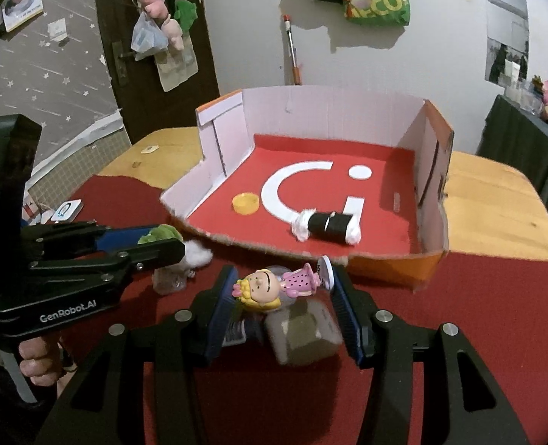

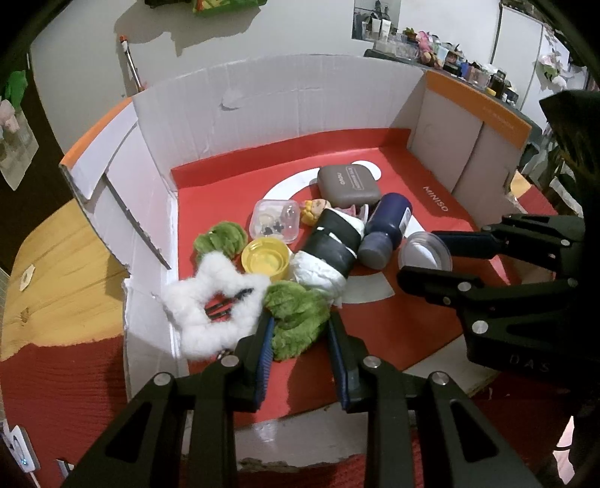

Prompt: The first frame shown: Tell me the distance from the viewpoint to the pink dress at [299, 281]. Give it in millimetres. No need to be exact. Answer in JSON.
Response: {"value_mm": 112}

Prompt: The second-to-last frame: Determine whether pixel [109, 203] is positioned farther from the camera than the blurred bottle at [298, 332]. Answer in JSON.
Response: {"value": true}

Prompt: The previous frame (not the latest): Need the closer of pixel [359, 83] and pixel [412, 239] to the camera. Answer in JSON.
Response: {"value": "pixel [412, 239]"}

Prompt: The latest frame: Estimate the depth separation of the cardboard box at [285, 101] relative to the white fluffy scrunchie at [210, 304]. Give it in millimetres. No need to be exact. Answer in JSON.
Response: {"value_mm": 36}

